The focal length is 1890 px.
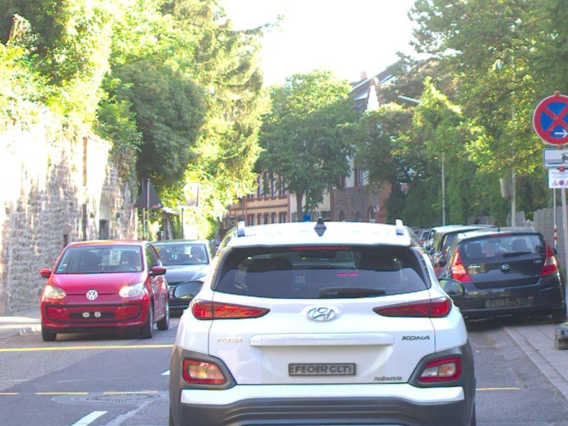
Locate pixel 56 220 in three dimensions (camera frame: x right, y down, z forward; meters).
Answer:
(-4.63, 0.15, 38.43)

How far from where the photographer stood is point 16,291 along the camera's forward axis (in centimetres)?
3520

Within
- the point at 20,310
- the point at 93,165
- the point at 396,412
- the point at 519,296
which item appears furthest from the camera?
the point at 93,165

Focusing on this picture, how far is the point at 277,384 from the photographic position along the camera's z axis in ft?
33.8

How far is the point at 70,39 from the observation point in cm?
3991

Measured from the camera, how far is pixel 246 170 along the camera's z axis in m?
79.2

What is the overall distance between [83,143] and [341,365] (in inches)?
1241

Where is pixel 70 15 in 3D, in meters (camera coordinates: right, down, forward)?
(-4.49, -4.13, 39.76)

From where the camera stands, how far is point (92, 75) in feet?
134

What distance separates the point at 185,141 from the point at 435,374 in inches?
1711

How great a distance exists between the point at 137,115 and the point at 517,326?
83.2 feet

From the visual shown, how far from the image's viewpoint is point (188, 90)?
176ft

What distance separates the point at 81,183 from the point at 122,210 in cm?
612

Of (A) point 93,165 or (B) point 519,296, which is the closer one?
(B) point 519,296

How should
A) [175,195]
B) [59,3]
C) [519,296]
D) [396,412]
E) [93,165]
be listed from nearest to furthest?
1. [396,412]
2. [519,296]
3. [59,3]
4. [93,165]
5. [175,195]

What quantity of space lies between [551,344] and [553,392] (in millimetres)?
6446

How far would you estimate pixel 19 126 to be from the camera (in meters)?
35.5

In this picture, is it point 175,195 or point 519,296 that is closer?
point 519,296

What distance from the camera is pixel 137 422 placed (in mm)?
15051

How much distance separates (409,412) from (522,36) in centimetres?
4550

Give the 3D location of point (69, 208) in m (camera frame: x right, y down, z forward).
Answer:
(-4.53, -0.09, 39.80)

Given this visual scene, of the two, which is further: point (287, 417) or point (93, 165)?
point (93, 165)

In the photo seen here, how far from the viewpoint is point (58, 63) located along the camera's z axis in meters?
40.1
